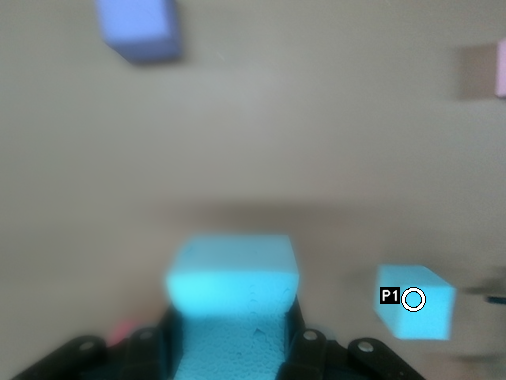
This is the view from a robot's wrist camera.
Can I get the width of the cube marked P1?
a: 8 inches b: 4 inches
b
